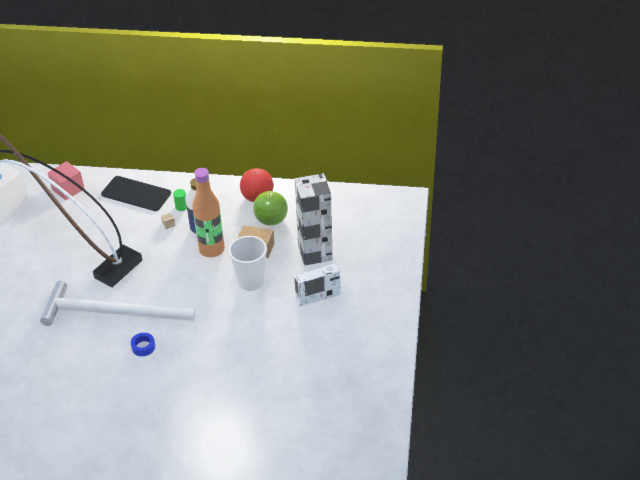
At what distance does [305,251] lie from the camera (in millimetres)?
2358

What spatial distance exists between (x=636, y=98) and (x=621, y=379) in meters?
1.352

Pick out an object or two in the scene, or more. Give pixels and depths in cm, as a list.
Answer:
- box [317,285]: 227.5 cm
- block [65,183]: 253.7 cm

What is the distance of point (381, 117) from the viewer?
2.828 meters

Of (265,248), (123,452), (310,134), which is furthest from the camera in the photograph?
(310,134)

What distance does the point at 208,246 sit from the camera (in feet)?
7.844

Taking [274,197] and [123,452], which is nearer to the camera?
[123,452]

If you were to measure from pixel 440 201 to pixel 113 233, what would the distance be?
141.5 centimetres

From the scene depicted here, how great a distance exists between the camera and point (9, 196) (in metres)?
2.490

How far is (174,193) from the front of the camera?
2506mm

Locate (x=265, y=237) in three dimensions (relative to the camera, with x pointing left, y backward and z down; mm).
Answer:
(123, -2396, -6)

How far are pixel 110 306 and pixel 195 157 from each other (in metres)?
0.825

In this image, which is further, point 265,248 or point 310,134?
point 310,134

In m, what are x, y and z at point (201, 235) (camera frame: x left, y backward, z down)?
(0.266, -2.372, -0.010)

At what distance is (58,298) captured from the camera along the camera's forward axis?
7.556 ft

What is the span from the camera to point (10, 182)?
97.40 inches

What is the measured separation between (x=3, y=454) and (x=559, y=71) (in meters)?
2.765

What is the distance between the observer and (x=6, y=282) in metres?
2.375
